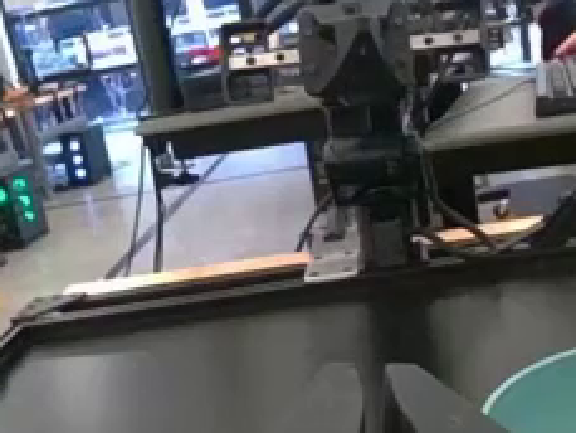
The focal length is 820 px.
**Question:** what is distance of the spot at (33,51) to the camera
In centimetres, please.
**Answer:** 564.2 centimeters

**Question:** Distance of the spot at (345,341) from the lens (centimetres)?
**Answer:** 66.4 centimeters

**Question:** Could you estimate how far the spot at (134,358) is from the camera (centimetres)?
**Answer:** 71.5 centimeters

**Question:** What is the true 3D distance from the spot at (345,341) to the spot at (418,416) (centimetres)?
**Answer:** 57.9 centimeters

**Question:** What's the distance to the spot at (469,152) from the camera position (centimetres)?
**Answer:** 113.5 centimeters

**Question:** Need depth of the spot at (164,409) from the camera. In centimetres, please.
**Answer:** 60.5 centimeters

